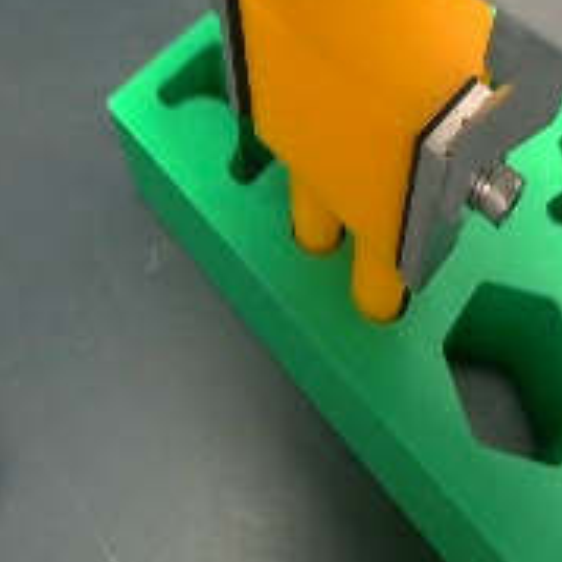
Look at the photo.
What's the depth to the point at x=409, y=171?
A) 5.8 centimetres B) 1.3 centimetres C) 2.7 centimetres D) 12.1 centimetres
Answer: D
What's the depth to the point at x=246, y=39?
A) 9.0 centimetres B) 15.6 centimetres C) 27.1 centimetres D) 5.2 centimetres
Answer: B
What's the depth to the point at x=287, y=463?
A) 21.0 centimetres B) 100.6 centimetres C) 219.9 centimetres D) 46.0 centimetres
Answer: A
